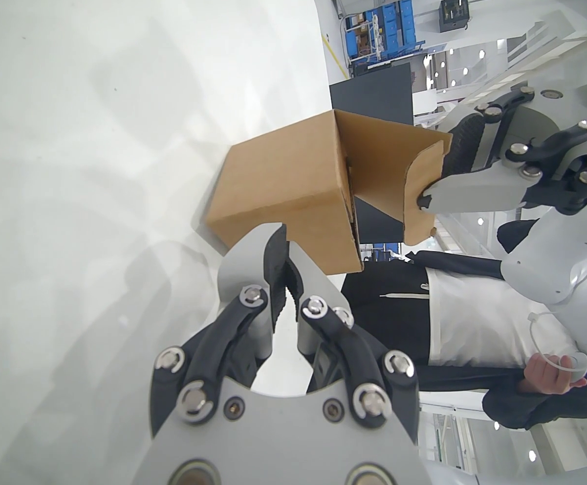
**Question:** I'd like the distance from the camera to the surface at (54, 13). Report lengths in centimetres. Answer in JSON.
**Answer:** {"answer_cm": 8}

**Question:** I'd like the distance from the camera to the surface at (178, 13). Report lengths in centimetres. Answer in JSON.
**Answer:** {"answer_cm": 14}

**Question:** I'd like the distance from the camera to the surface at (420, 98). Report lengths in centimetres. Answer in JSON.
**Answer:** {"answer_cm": 683}

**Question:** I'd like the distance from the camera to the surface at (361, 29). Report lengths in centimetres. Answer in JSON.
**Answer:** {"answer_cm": 560}

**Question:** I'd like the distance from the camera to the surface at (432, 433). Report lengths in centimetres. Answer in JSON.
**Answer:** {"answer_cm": 447}

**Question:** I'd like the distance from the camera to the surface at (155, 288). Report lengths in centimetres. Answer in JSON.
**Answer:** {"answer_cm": 12}

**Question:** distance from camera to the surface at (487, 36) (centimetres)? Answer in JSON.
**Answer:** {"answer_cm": 543}

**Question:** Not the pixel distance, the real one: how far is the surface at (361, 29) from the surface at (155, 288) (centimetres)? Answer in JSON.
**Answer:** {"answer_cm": 783}

